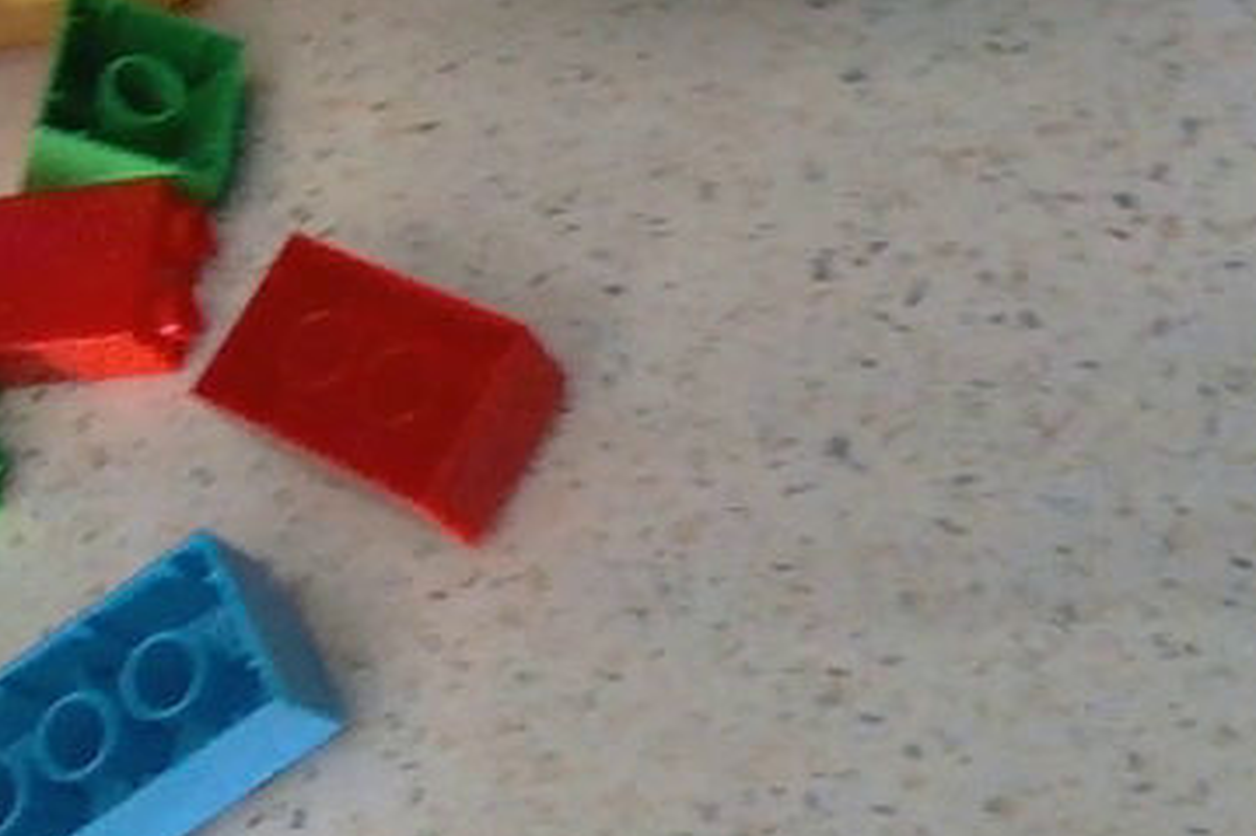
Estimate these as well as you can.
Operator: From the camera's view, is the claim 'the blue lego at x=99, y=732 is not left of the red lego at x=383, y=379' mistaken?
Robot: yes
Operator: If the blue lego at x=99, y=732 were pushed directly away from the centre of the photo, which way would it move in the image, left or right?
Robot: left
